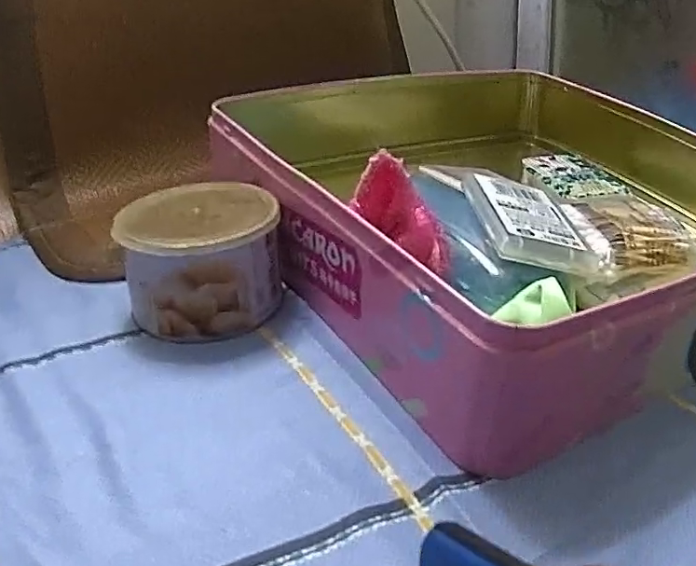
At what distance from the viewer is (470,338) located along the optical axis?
0.241 m

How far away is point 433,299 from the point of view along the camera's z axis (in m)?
0.259

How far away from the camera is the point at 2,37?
440mm

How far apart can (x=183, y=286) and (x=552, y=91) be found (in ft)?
1.270

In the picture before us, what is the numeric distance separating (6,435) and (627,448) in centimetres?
27.2

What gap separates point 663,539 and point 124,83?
1.511 ft

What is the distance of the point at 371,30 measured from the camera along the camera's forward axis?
2.003ft

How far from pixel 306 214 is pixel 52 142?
25.4 cm

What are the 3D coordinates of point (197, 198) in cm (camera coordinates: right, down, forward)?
(-7.9, -4.6, 36.6)

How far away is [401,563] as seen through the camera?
226 mm

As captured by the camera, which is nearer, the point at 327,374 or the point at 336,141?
the point at 327,374

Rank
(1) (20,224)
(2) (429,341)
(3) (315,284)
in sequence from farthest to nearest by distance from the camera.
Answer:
(1) (20,224) → (3) (315,284) → (2) (429,341)

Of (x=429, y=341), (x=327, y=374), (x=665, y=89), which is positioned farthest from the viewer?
(x=665, y=89)

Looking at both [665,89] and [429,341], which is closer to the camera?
[429,341]

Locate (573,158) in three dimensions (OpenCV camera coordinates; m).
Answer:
(0.172, -0.095, 0.502)

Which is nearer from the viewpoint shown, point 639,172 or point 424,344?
point 424,344

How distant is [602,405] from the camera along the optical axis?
27.5 cm

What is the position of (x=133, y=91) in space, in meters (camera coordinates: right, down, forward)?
(-0.158, -0.150, 0.501)

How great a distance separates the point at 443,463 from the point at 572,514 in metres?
0.056

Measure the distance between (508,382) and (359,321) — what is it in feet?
0.312

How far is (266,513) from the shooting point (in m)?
0.243

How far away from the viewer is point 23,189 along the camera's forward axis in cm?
47.9

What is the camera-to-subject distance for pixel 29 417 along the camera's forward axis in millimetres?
283
